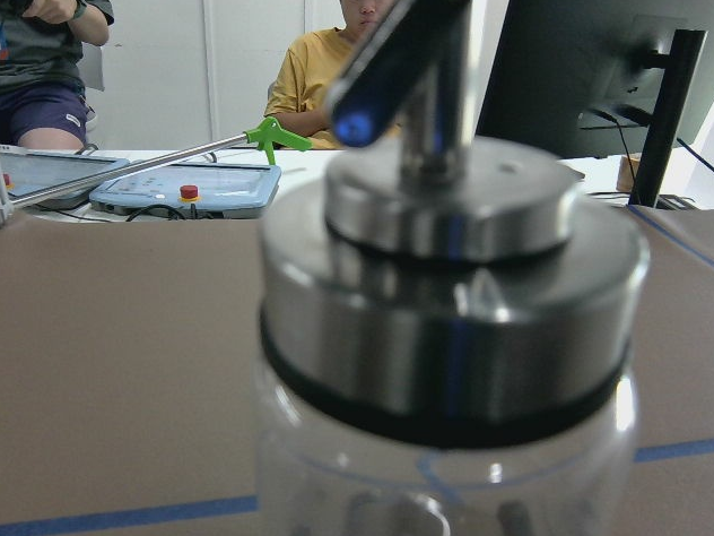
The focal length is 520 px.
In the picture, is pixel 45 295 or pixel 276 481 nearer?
pixel 276 481

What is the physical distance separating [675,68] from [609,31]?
0.11m

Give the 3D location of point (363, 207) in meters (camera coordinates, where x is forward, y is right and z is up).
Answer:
(0.283, 0.003, 0.033)

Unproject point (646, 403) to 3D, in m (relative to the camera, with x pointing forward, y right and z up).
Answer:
(0.371, 0.206, -0.096)

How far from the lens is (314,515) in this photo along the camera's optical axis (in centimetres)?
25.1

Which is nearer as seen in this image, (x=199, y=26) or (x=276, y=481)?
(x=276, y=481)

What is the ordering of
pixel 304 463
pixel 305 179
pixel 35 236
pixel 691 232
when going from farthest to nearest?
pixel 305 179
pixel 691 232
pixel 35 236
pixel 304 463

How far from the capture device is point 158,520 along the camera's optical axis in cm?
27.0

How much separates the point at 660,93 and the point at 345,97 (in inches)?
28.95

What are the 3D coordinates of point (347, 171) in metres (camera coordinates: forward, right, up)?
(0.309, -0.006, 0.057)

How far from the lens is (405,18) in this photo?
208 mm

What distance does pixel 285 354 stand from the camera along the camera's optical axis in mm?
282

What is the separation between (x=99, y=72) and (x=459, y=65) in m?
1.72

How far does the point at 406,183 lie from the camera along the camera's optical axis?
0.29 metres

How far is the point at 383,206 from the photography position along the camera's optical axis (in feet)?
0.91

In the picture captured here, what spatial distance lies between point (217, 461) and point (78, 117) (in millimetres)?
1351

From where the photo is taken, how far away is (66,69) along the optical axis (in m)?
1.45

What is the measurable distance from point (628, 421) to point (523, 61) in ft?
1.76

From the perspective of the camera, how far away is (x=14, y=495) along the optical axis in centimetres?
27.9

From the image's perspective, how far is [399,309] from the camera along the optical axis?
0.24 metres

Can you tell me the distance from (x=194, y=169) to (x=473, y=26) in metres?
0.86

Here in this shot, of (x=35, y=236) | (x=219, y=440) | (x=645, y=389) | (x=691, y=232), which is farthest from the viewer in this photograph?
(x=691, y=232)
